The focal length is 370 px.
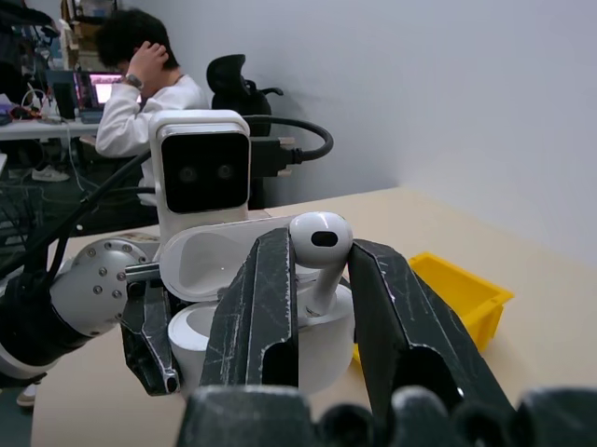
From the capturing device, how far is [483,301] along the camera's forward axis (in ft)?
1.303

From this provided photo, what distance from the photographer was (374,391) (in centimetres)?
7.0

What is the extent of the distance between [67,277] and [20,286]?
0.029m

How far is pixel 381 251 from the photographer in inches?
3.32

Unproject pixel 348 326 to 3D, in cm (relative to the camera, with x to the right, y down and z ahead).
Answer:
(1.7, 3.2, 11.5)

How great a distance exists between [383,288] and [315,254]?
26mm

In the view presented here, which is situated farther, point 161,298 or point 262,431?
point 161,298

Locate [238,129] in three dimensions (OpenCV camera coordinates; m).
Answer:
(-0.026, -0.044, 0.173)

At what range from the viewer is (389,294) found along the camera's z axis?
0.069 meters

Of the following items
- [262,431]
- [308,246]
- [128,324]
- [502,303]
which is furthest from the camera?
[502,303]

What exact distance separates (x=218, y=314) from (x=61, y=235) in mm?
203

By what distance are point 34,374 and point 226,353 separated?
0.268m

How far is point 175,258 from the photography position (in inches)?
5.46

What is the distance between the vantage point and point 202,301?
136mm

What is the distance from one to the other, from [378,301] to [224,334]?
0.098 ft

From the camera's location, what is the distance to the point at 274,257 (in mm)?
78

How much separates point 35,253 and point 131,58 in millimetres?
986

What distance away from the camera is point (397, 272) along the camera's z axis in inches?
2.94

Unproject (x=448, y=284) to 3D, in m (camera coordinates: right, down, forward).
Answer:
(0.180, 0.072, 0.428)

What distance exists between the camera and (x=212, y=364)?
5.8cm

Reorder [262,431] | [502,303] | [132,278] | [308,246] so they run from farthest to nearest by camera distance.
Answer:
[502,303] → [132,278] → [308,246] → [262,431]

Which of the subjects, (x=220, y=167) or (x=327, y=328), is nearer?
(x=327, y=328)

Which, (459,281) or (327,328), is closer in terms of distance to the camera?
(327,328)
